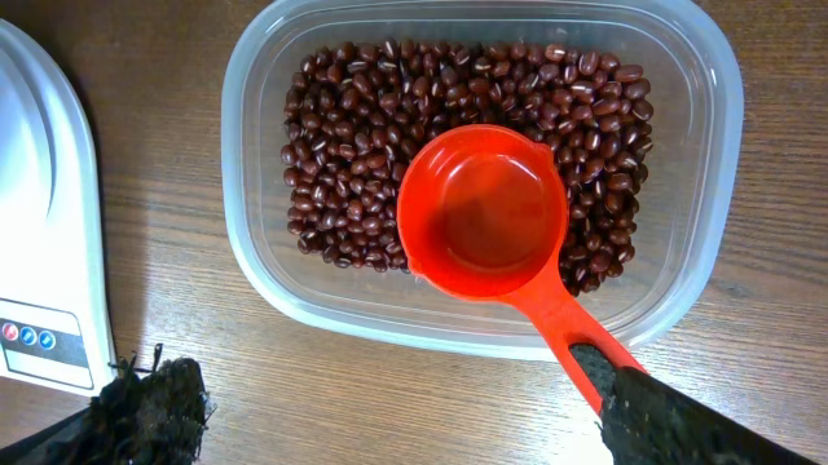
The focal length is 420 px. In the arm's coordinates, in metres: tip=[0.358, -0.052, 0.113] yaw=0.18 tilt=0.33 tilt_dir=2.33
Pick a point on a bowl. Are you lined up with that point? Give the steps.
Bowl: pixel (688, 88)
Spot straight below the gripper: (455, 263)
Error right in the image ≈ 0.073 m
Error up in the image ≈ 0.072 m
Image right, in the arm's axes = (cos(yaw), sin(yaw)) = (cos(0.18), sin(0.18)) = (0.984, 0.179)
Image up, in the arm's axes = (-sin(yaw), cos(yaw)) = (-0.179, 0.984)
Move = error right * image right + error up * image up = 0.073 * (0.984, 0.179) + 0.072 * (-0.179, 0.984) = (0.059, 0.084) m
New position = tip + move = (0.358, -0.052) + (0.059, 0.084) = (0.417, 0.032) m
Distance to move = sqrt(0.059^2 + 0.084^2) = 0.103 m
Lined up (within 0.02 m)? 0.103 >= 0.02, so no
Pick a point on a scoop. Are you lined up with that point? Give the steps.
Scoop: pixel (481, 207)
Spot straight below the gripper: (455, 263)
Error right in the image ≈ 0.013 m
Error up in the image ≈ 0.034 m
Image right, in the arm's axes = (cos(yaw), sin(yaw)) = (cos(0.18), sin(0.18)) = (0.984, 0.179)
Image up, in the arm's axes = (-sin(yaw), cos(yaw)) = (-0.179, 0.984)
Move = error right * image right + error up * image up = 0.013 * (0.984, 0.179) + 0.034 * (-0.179, 0.984) = (0.007, 0.036) m
New position = tip + move = (0.358, -0.052) + (0.007, 0.036) = (0.365, -0.016) m
Distance to move = sqrt(0.007^2 + 0.036^2) = 0.037 m
Lined up (within 0.02 m)? 0.037 >= 0.02, so no
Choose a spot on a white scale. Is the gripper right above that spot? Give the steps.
White scale: pixel (56, 337)
Spot straight below the gripper: (455, 263)
Error right in the image ≈ -0.239 m
Error up in the image ≈ -0.055 m
Image right, in the arm's axes = (cos(yaw), sin(yaw)) = (cos(0.18), sin(0.18)) = (0.984, 0.179)
Image up, in the arm's axes = (-sin(yaw), cos(yaw)) = (-0.179, 0.984)
Move = error right * image right + error up * image up = -0.239 * (0.984, 0.179) + (-0.055) * (-0.179, 0.984) = (-0.225, -0.097) m
New position = tip + move = (0.358, -0.052) + (-0.225, -0.097) = (0.133, -0.149) m
Distance to move = sqrt((-0.225)^2 + (-0.097)^2) = 0.245 m
Lined up (within 0.02 m)? 0.245 >= 0.02, so no
